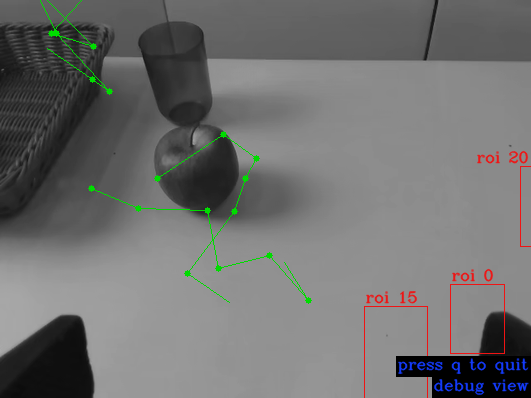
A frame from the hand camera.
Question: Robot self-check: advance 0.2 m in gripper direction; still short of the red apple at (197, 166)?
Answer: yep

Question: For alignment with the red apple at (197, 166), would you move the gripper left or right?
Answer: With the gripper as reference, the red apple at (197, 166) sits to the left.

